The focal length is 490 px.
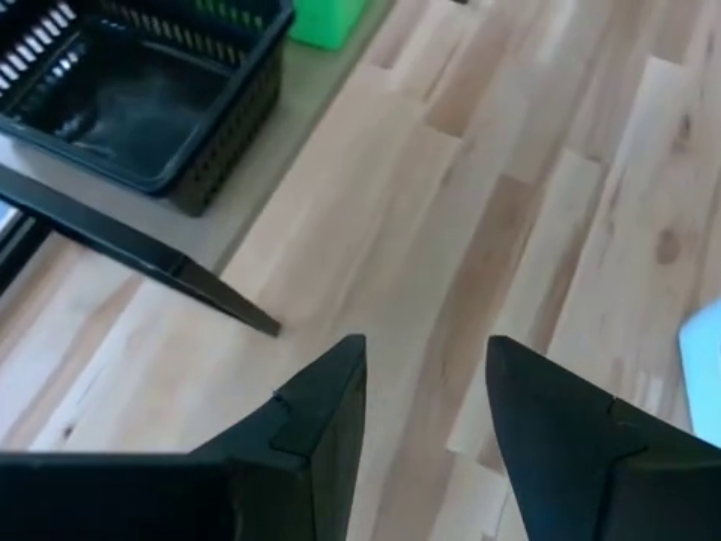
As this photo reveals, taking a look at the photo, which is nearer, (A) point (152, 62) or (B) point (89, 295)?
(A) point (152, 62)

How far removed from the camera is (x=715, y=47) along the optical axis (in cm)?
46.6

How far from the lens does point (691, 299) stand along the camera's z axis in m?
0.375

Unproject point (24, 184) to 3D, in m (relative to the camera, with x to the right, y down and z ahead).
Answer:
(-0.151, -0.039, 0.227)

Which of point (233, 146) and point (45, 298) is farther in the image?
point (45, 298)

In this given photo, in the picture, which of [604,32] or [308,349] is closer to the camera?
[308,349]

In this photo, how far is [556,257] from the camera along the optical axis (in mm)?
393

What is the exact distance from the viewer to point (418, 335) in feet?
1.237

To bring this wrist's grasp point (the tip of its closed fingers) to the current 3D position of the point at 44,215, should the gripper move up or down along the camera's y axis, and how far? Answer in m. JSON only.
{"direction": "up", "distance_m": 0.045}

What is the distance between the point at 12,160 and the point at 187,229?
0.095m

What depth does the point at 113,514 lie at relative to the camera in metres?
0.036

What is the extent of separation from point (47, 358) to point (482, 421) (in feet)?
1.095

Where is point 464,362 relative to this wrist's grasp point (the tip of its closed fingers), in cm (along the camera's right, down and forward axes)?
(6.3, 5.1, 25.9)

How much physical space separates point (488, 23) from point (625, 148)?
188 millimetres

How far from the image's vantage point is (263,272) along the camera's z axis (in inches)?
15.80

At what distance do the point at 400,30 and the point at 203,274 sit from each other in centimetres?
37.1

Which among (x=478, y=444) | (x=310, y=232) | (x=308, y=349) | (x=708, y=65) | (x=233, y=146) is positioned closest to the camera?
(x=233, y=146)

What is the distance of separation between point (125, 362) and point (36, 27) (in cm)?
22.8

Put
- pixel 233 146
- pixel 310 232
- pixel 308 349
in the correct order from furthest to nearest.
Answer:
pixel 310 232 → pixel 308 349 → pixel 233 146

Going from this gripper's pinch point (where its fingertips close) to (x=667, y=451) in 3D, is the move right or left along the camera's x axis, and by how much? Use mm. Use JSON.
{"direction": "right", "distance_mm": 20}

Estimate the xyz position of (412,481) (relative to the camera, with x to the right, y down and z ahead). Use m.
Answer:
(0.037, 0.150, 0.341)

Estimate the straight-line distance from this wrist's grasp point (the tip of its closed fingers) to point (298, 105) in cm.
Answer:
20.8

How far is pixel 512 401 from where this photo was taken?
88 mm

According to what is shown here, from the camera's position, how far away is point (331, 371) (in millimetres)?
85

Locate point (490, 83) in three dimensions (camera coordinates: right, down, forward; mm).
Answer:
(125, -179, 460)

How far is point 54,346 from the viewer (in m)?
0.387

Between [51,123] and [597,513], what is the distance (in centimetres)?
31.2
